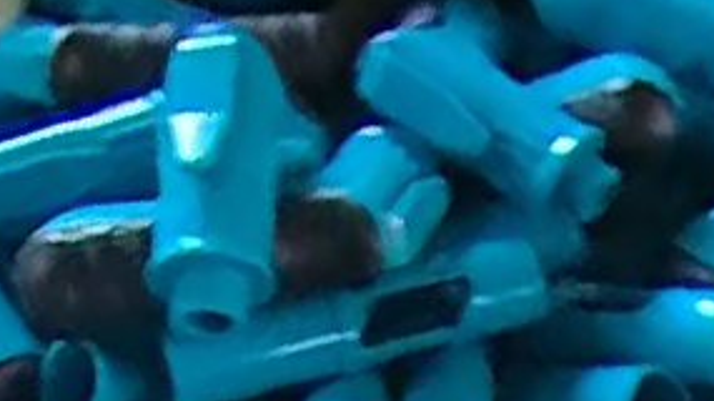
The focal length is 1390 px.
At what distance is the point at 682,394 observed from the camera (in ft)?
1.41

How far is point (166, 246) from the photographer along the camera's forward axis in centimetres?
36.5

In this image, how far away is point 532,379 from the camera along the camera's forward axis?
0.47 meters

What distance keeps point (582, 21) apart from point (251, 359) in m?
0.17

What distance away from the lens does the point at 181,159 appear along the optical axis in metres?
0.36

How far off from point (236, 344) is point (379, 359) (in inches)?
2.01

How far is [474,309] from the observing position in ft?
1.42

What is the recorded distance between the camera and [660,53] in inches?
19.06

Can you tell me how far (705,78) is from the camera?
48.8cm

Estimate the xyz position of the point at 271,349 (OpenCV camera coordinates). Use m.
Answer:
(-0.025, 0.044, 0.408)

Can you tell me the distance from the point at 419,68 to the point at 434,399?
0.10 m

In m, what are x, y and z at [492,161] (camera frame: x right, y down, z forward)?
(0.042, -0.012, 0.447)

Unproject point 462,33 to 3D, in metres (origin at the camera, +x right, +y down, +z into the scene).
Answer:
(0.035, -0.056, 0.484)

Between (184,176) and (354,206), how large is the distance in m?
0.06

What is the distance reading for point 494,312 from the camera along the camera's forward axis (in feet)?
1.44

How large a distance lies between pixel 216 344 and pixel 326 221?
0.05 m

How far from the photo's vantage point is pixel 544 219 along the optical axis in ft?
1.48
